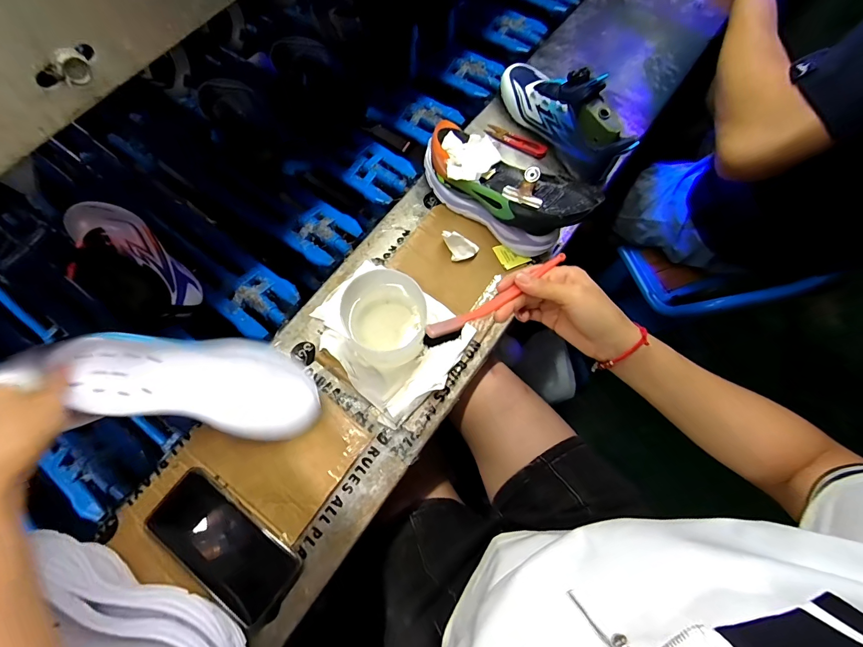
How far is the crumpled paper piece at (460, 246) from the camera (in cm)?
51.8
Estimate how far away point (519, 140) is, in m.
0.593
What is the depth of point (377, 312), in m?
0.415
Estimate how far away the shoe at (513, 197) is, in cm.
51.5
